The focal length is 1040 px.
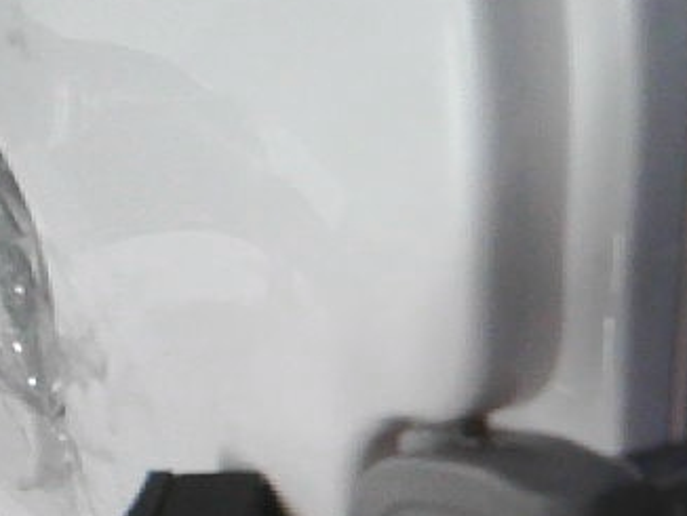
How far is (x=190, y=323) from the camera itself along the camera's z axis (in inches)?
4.49

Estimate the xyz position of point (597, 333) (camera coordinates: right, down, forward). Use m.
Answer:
(0.021, 0.006, 0.087)

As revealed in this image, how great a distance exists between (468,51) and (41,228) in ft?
0.248

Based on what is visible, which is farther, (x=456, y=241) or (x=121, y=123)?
(x=121, y=123)

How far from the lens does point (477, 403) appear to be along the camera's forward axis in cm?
9.1

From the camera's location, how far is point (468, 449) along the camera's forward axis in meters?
0.089

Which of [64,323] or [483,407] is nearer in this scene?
[483,407]

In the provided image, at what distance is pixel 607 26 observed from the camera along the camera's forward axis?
0.080 meters

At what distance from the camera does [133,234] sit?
4.66 inches

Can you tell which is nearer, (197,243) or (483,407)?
(483,407)

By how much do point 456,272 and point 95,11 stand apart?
2.13 inches

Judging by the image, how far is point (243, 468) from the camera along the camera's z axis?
0.118 meters

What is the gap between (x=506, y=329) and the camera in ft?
0.287

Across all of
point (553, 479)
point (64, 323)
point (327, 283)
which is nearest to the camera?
point (553, 479)

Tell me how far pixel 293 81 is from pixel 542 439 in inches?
1.58

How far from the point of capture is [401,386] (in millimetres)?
95

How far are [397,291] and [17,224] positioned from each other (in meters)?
0.072

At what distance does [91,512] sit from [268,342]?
2.63 inches

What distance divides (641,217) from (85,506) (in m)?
0.109

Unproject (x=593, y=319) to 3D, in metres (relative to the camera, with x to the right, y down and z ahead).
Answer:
(0.021, 0.005, 0.087)

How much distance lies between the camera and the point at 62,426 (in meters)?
0.159

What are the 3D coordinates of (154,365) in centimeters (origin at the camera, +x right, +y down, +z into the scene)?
(-2.2, 1.2, 12.3)

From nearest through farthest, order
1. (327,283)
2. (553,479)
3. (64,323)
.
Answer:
(553,479)
(327,283)
(64,323)
